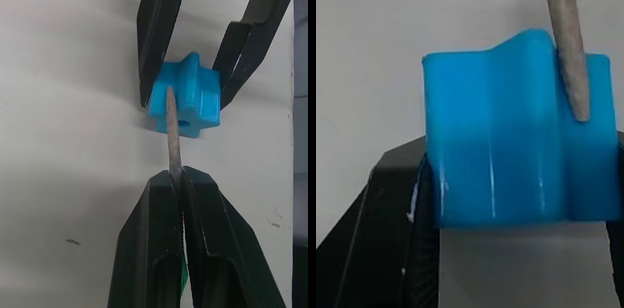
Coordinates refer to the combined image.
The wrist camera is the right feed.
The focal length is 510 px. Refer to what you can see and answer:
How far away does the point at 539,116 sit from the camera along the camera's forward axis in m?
0.078

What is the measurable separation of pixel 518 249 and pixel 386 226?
38 mm

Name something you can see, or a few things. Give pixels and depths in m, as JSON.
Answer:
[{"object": "bright blue block", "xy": [516, 144], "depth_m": 0.079}]

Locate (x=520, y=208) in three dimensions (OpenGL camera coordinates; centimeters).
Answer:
(0.8, -0.8, -7.8)

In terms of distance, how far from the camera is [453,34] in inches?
4.13

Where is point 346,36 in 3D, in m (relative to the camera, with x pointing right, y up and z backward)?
(-0.026, 0.025, -0.104)

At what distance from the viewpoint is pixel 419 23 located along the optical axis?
0.105m

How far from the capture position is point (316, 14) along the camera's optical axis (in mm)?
104

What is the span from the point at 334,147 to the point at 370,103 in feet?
0.037

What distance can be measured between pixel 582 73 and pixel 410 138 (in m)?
0.037

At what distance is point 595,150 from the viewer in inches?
3.30

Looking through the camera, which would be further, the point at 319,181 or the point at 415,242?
the point at 319,181

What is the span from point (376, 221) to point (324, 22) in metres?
0.054

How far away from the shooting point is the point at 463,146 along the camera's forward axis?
83 millimetres

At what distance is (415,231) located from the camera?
7.0cm

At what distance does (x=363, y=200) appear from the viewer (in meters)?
0.073

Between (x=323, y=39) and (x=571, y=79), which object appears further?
(x=323, y=39)
